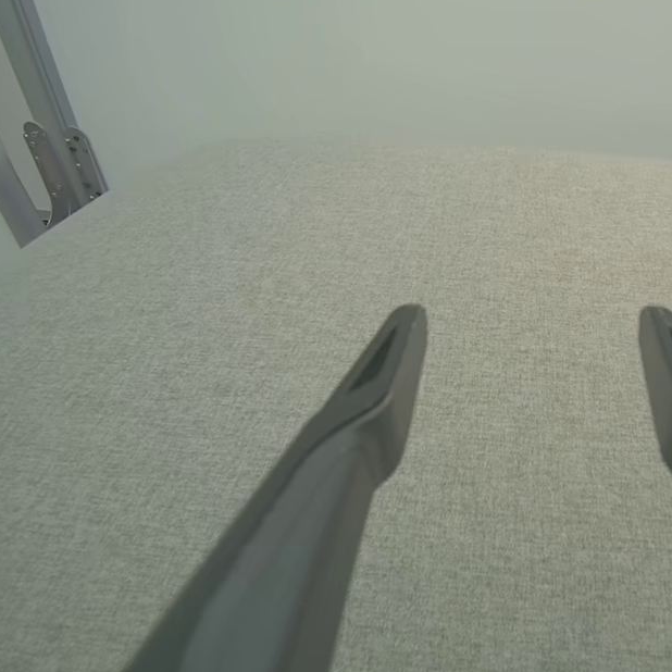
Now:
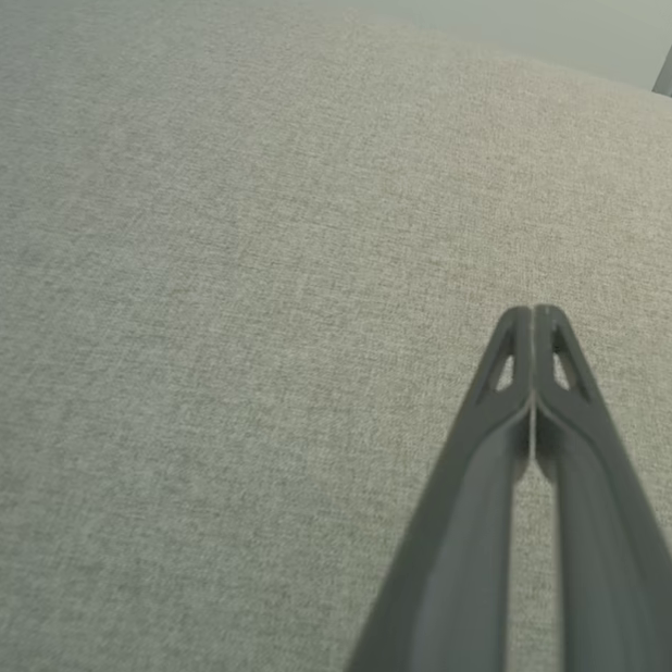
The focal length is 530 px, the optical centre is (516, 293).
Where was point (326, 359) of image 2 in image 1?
[450, 442]
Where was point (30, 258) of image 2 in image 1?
[223, 390]
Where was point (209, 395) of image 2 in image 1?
hidden
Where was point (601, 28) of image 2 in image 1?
[640, 108]
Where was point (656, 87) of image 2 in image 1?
out of view
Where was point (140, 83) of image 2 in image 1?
[276, 240]
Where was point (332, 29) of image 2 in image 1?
[411, 166]
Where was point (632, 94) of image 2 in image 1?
out of view
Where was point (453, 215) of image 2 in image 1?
[533, 309]
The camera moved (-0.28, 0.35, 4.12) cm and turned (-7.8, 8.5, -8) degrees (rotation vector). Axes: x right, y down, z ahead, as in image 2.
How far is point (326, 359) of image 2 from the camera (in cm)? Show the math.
Match in image 1: (450, 442)
Lens distortion: small
Without the rotation = (450, 442) rotated by (7.8, -8.5, 8) degrees = (356, 354)
Parallax in x = 356 - 326 = 30 px
Pixels from centre = 356 - 516 = -160 px
Depth = (focal length * move right - pixels from centre * move ahead) / parallax = (530 * (-0.28) - (-160) * 4.12) / 30 = (-148.4 - (-659.2)) / 30 = 510.8 / 30 = 17.0 cm
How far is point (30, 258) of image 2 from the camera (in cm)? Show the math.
Match in image 1: (223, 390)
Lens distortion: too large to triangulate
Depth: about 17.0 cm
